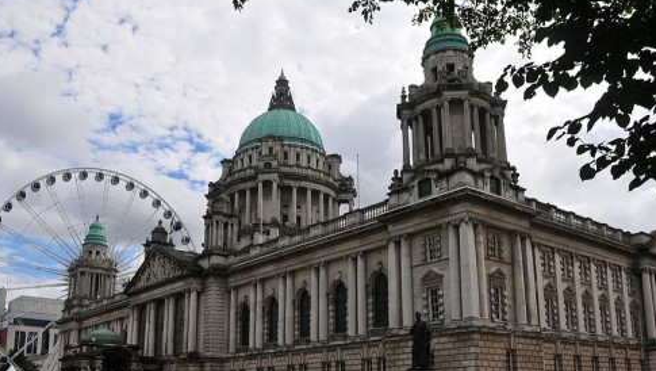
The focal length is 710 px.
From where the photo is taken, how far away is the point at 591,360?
52053mm

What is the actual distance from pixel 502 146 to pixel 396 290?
14.1 meters

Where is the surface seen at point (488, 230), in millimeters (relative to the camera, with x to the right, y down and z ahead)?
(10605, 2993, 46811)

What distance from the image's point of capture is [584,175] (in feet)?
31.4

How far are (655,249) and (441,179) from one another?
27.1 meters

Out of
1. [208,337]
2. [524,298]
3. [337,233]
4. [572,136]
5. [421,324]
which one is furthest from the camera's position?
[208,337]

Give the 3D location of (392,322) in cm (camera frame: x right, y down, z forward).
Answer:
(442, 935, 4821)

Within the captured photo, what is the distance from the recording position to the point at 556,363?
48797 mm

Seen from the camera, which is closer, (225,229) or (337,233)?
(337,233)

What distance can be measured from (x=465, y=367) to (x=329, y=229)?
19.7m

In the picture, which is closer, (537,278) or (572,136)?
(572,136)

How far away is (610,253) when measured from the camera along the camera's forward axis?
193ft

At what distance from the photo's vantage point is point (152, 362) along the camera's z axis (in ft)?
231

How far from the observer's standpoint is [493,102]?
2087 inches

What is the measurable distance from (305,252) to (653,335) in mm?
29912

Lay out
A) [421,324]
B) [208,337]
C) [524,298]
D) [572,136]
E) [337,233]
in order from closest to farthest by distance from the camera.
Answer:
[572,136] → [421,324] → [524,298] → [337,233] → [208,337]

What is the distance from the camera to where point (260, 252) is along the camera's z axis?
215 feet

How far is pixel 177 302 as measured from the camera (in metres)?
72.5

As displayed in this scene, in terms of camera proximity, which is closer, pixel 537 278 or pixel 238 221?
pixel 537 278

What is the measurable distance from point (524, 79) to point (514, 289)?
38.9m

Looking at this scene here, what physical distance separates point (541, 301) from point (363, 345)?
1295 cm

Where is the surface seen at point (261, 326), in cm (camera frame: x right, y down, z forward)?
(-592, 1262, 6313)

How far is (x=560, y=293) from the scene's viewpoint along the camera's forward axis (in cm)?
5165
